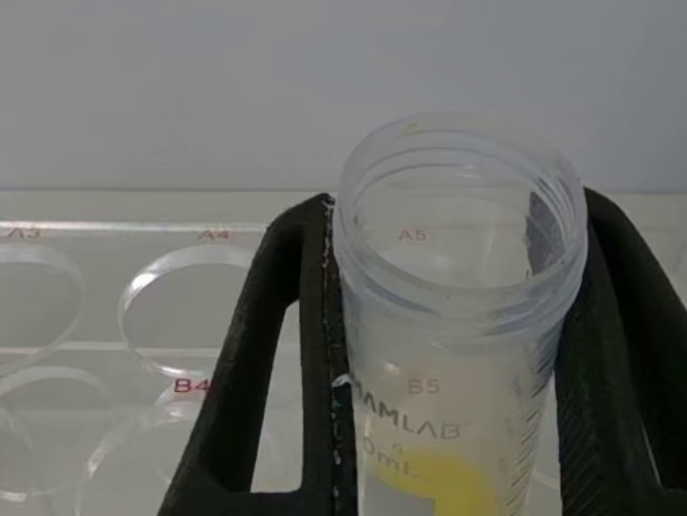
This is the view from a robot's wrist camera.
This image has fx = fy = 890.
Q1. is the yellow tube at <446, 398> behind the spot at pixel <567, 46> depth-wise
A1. No.

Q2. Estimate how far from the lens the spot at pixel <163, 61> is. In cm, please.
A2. Roughly 26.2 cm.

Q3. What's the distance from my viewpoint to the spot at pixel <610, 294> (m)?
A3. Roughly 0.105 m.

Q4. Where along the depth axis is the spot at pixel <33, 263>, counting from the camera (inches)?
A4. Roughly 10.1 in.

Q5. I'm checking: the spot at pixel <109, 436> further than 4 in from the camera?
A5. Yes.

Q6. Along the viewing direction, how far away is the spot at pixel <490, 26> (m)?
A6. Roughly 0.255 m.

